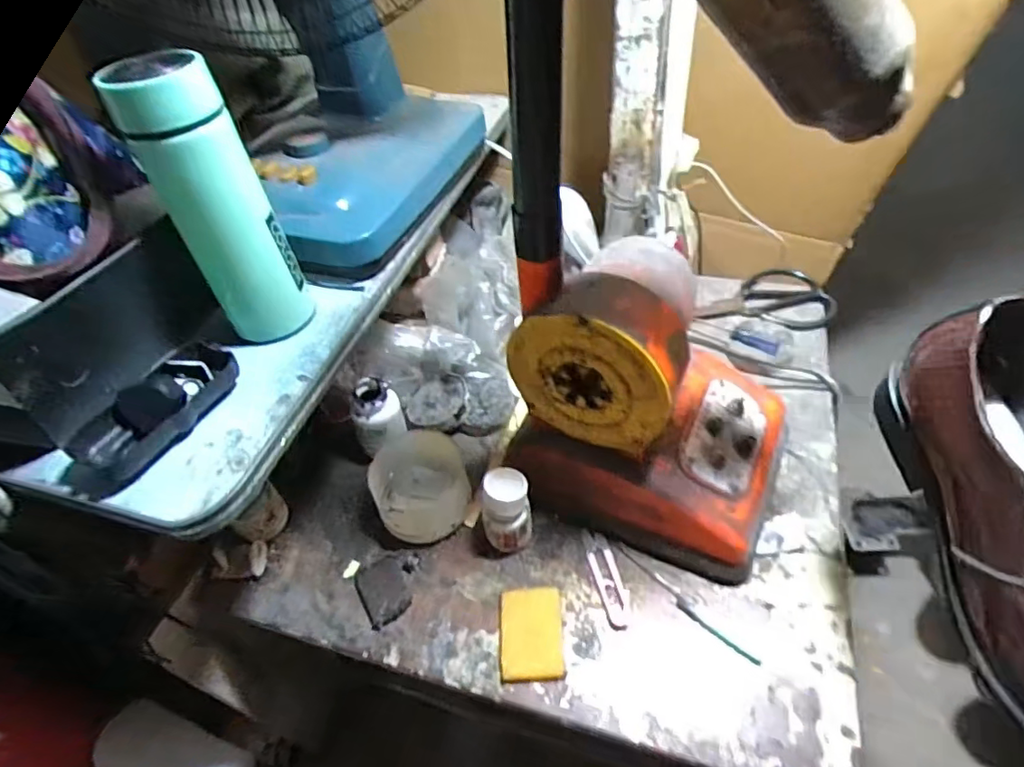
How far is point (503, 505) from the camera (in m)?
0.48
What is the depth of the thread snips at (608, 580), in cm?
49.6
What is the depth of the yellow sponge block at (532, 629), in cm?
46.3
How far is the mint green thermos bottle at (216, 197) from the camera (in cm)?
39.9
